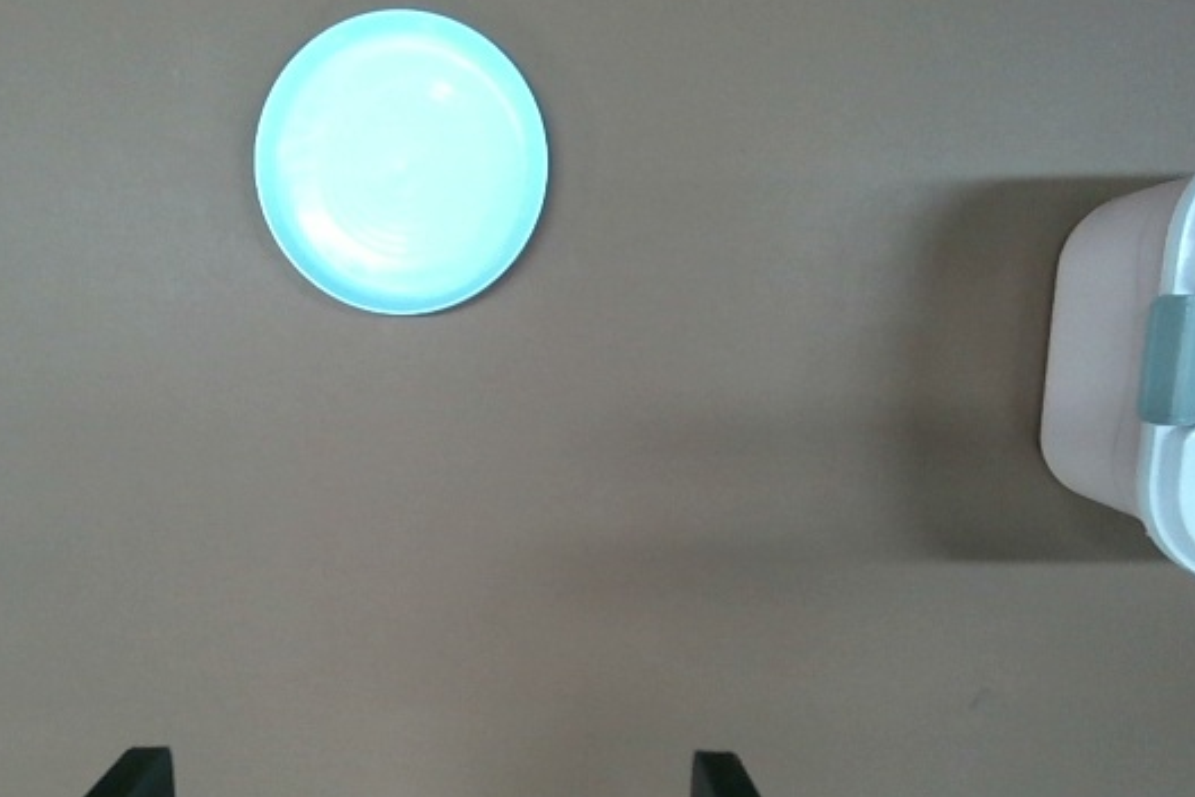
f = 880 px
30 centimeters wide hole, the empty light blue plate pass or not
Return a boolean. true
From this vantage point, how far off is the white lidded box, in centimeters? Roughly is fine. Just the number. 50
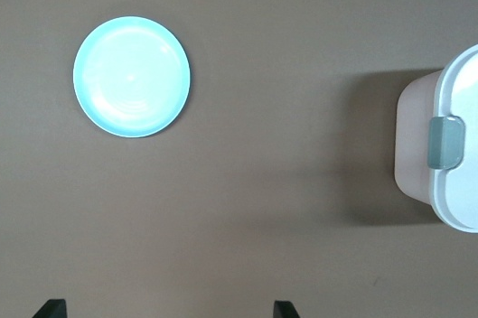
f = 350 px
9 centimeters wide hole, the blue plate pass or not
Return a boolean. false
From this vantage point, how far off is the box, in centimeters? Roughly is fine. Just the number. 43
